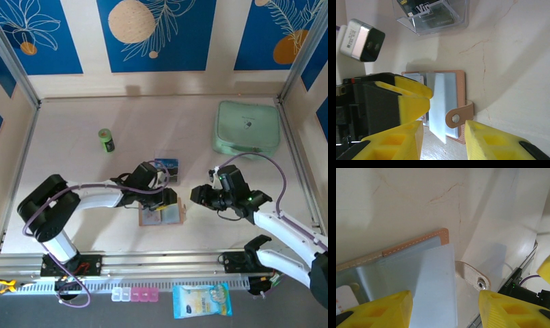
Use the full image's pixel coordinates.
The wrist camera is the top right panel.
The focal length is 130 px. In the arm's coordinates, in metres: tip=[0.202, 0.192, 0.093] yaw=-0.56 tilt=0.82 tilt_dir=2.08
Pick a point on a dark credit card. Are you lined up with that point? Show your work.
Dark credit card: at (431, 15)
Spot straight below the gripper: (491, 103)
Gap right in the image ≈ -0.081 m
Gap up in the image ≈ 0.114 m
Image right, in the arm's axes = (cos(yaw), sin(yaw)) = (cos(-0.56), sin(-0.56)) = (0.847, -0.531)
Image up, in the arm's axes = (-sin(yaw), cos(yaw)) = (0.531, 0.847)
Move = gap right × image right + gap up × image up = -0.081 × (0.847, -0.531) + 0.114 × (0.531, 0.847) = (-0.008, 0.140) m
Goal = tip + move = (0.202, 0.192) + (-0.008, 0.140) = (0.194, 0.332) m
Length of the move = √((-0.008)² + 0.140²) = 0.140 m
Lined up (within 0.02 m)? 0.140 ≥ 0.02, so no
